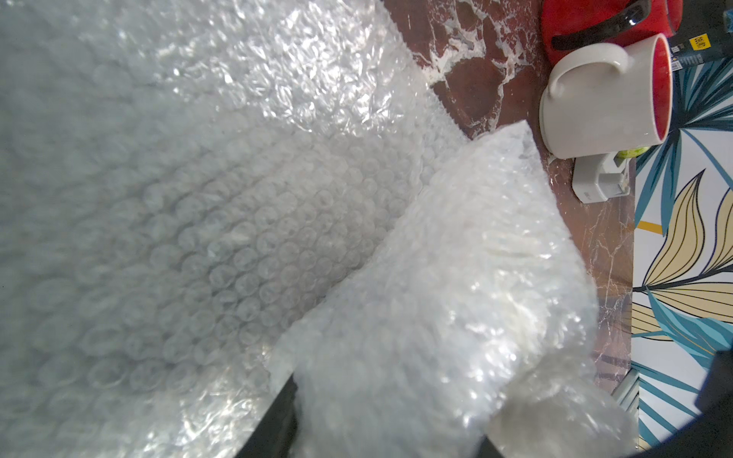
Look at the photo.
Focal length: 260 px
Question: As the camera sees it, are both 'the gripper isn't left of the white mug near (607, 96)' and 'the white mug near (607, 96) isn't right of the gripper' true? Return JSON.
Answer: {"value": "no"}

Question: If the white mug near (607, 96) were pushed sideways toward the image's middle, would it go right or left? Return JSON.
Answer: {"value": "left"}

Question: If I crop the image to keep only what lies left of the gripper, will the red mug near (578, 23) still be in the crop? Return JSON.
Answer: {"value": "no"}

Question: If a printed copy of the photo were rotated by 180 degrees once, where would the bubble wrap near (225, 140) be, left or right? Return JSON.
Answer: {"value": "right"}

